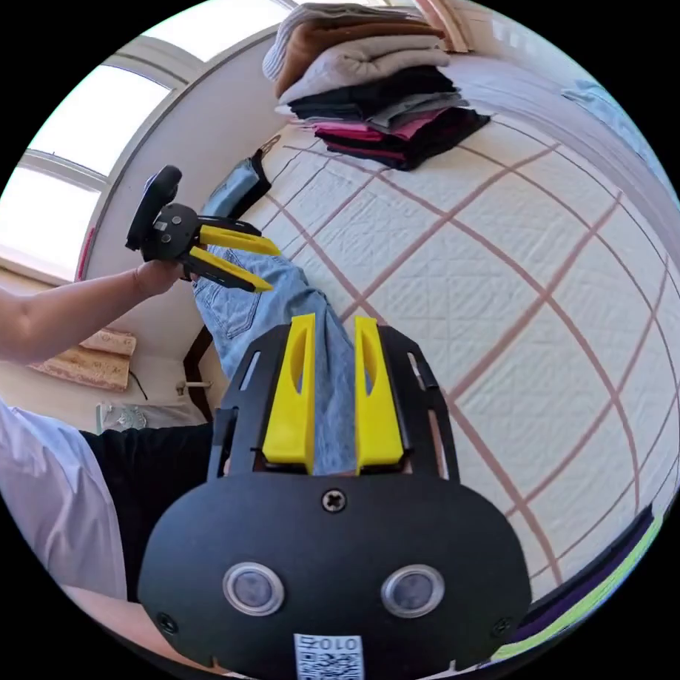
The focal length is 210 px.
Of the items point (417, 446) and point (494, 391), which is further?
point (494, 391)

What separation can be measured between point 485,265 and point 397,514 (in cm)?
38.5

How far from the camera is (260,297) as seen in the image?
1.639ft

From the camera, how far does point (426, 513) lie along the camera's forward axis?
40 millimetres

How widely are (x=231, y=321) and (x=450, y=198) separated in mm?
609

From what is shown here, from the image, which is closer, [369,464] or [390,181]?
[369,464]

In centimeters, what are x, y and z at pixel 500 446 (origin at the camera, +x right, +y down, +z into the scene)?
(24.8, 16.1, 23.7)

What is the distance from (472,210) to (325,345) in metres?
0.395

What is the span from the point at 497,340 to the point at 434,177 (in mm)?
391

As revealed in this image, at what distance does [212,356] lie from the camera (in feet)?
5.956

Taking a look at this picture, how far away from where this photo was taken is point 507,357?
0.253 m

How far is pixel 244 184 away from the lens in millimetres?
627

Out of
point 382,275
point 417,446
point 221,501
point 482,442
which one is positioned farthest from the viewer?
point 382,275

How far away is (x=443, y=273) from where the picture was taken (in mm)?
326

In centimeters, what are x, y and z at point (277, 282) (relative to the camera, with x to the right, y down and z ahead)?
(-14.4, -13.5, 46.0)

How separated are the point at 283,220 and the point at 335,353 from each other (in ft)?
1.572

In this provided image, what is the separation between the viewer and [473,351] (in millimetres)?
281

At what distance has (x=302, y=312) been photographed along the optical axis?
1.293ft

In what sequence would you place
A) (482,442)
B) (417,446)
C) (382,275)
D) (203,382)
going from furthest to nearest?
(203,382) > (382,275) > (482,442) > (417,446)

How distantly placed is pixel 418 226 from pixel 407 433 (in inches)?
16.43

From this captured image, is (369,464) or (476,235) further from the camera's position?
(476,235)

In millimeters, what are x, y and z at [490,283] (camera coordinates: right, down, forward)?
(249, -94, 284)

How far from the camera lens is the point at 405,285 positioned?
355 mm
